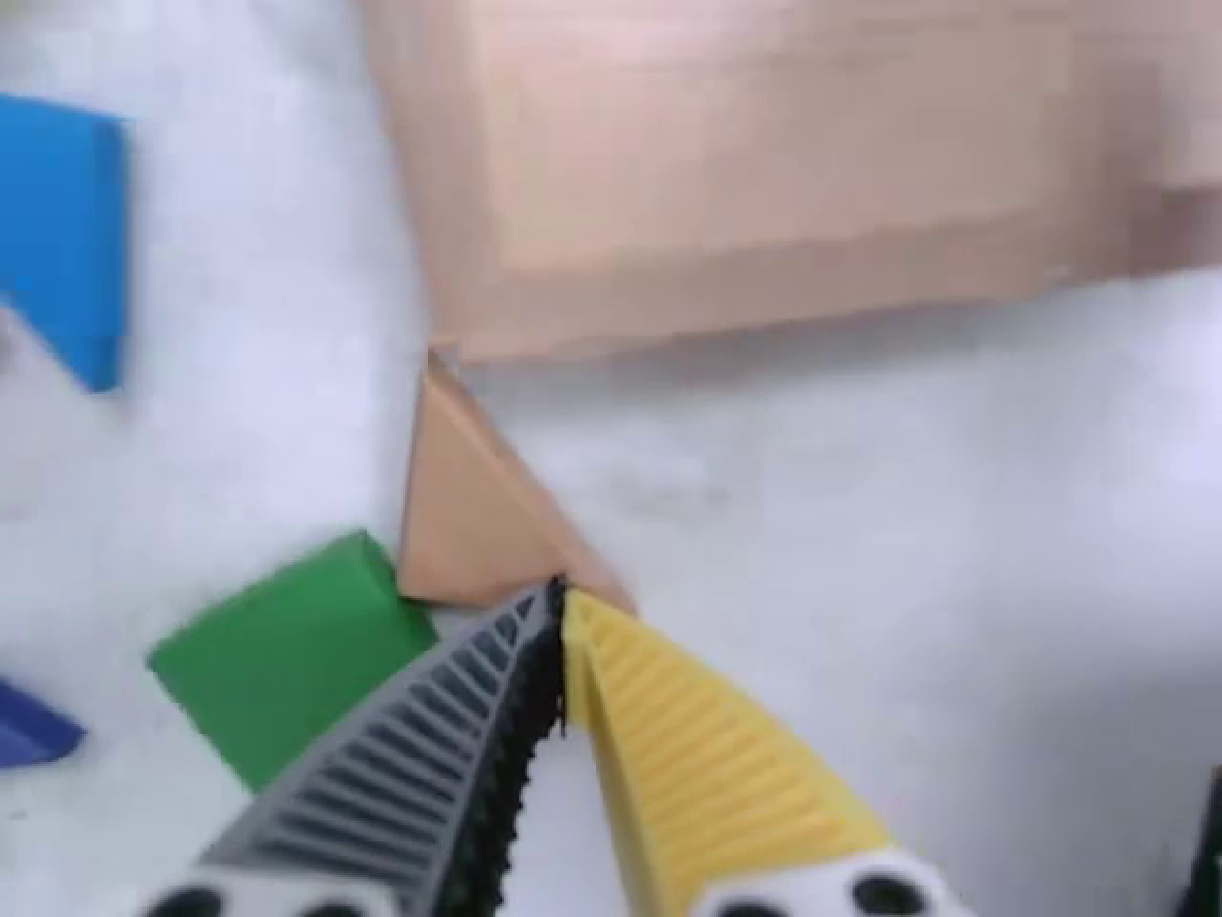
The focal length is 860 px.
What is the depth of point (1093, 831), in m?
0.14
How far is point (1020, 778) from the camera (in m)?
0.14
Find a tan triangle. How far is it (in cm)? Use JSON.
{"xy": [472, 505], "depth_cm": 11.8}
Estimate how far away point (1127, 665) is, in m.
0.13
